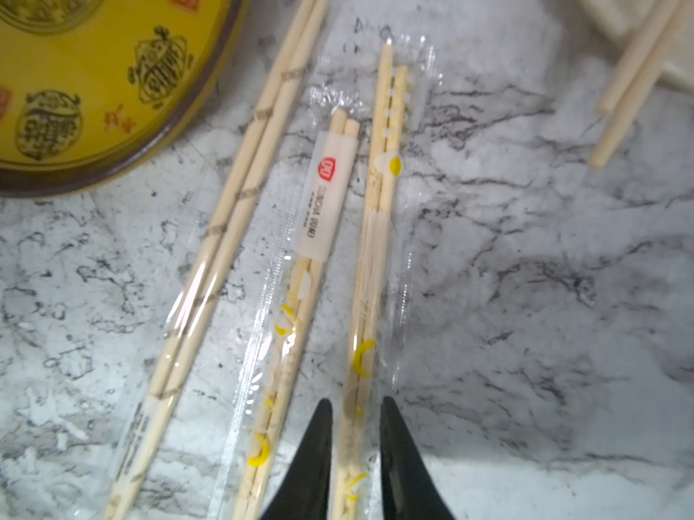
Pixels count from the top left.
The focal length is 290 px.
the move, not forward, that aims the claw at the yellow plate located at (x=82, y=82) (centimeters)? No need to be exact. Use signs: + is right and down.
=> (-9, -9)
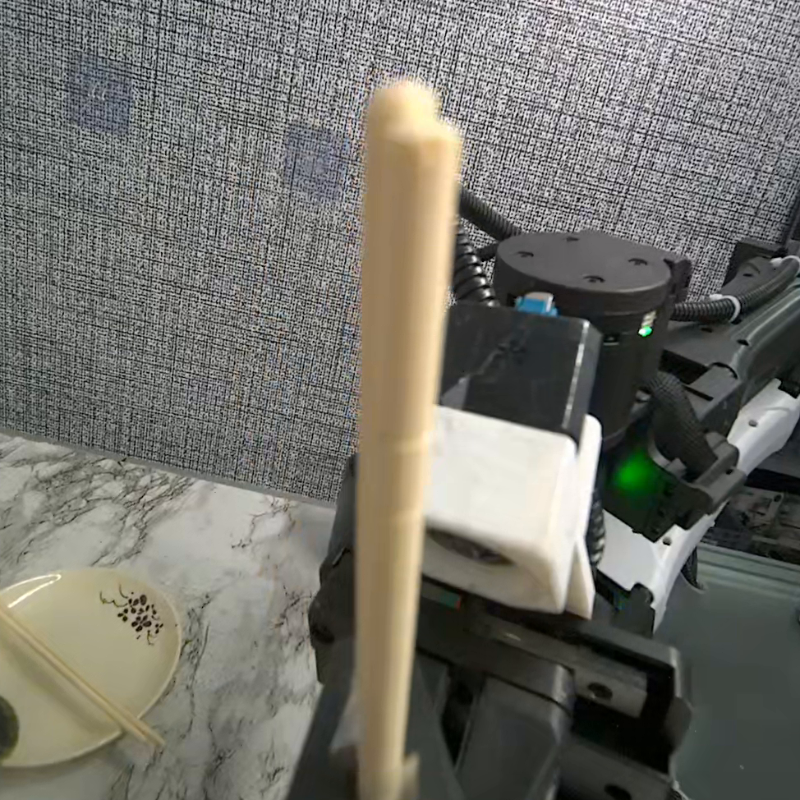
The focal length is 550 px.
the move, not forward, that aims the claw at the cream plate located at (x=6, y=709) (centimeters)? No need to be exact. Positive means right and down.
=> (-21, 24)
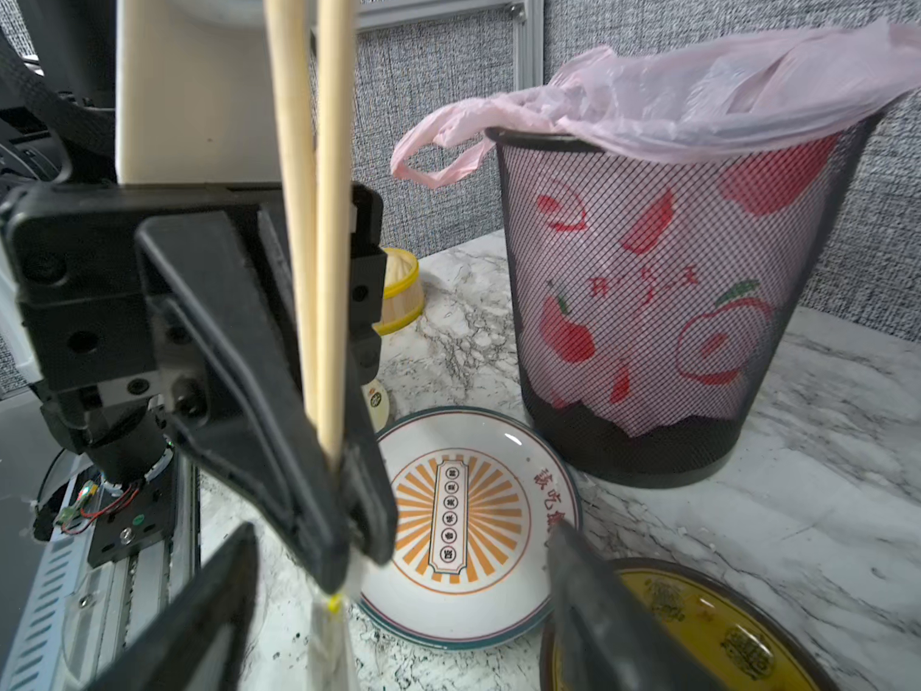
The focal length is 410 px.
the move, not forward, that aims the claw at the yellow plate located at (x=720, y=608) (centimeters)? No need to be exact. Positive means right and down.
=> (20, 18)
